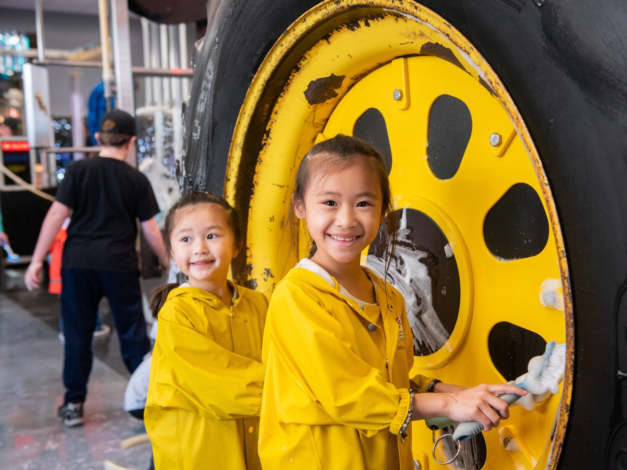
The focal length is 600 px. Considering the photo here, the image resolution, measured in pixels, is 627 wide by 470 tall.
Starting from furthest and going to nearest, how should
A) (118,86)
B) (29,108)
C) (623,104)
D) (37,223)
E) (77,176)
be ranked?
(37,223) → (29,108) → (118,86) → (77,176) → (623,104)

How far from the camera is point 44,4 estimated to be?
8849 millimetres

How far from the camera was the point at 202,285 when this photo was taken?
140cm

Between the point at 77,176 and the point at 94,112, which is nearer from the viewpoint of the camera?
the point at 77,176

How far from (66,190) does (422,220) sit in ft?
6.77

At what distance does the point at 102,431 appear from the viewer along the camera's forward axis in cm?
251

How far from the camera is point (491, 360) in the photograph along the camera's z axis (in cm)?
99

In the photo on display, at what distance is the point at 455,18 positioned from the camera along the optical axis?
753 mm

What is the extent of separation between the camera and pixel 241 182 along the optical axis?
142 centimetres

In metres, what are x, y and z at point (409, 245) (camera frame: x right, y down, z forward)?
(0.18, 0.02, 1.14)

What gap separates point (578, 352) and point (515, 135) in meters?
0.37

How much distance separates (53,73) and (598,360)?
35.3ft

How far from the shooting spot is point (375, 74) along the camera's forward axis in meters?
1.18

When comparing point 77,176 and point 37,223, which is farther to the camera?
point 37,223

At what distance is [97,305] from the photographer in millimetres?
2822

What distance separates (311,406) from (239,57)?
773 millimetres

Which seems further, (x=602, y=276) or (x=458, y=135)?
(x=458, y=135)

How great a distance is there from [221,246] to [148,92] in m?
4.49

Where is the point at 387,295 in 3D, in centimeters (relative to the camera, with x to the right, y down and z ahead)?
(13, 11, 106)

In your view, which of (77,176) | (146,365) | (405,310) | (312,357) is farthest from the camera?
(77,176)

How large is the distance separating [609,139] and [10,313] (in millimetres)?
5168

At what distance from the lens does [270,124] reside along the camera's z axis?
1363 mm

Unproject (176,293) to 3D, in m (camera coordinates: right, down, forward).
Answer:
(-0.31, 0.13, 1.37)
